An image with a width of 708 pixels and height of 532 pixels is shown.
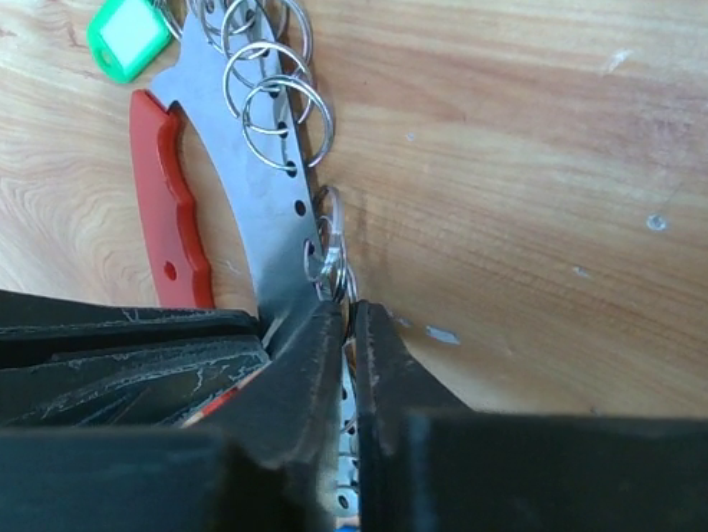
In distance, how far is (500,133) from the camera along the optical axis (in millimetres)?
117

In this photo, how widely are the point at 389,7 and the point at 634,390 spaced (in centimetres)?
8.9

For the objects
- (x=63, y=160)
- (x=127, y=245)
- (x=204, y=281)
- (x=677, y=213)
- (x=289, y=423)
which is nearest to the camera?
(x=289, y=423)

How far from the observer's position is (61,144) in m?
0.26

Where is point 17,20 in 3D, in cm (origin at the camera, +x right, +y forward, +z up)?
(-14.7, 26.2, 10.7)

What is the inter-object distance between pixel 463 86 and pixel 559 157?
2.4 cm

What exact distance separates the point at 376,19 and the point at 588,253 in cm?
6.5

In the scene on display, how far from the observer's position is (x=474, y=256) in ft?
0.42

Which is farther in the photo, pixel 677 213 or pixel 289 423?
pixel 677 213

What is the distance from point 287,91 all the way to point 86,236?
15.7 centimetres

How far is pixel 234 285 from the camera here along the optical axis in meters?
0.20

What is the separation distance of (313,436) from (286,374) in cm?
2.7

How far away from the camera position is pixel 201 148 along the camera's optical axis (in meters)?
0.19

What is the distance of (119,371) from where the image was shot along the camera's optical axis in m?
0.15

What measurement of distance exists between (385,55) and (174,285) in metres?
0.12

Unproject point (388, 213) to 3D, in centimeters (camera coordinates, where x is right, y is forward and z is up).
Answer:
(0.8, 14.2, 1.2)

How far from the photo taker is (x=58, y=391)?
14.1cm

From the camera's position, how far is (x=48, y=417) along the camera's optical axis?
0.14 metres

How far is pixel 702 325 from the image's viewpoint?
0.10m

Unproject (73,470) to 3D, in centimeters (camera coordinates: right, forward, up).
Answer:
(-1.5, 3.3, -1.1)

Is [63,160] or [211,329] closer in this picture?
[211,329]

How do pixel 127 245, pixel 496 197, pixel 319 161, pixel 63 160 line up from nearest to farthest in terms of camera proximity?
pixel 496 197, pixel 319 161, pixel 127 245, pixel 63 160

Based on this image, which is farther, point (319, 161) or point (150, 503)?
point (319, 161)
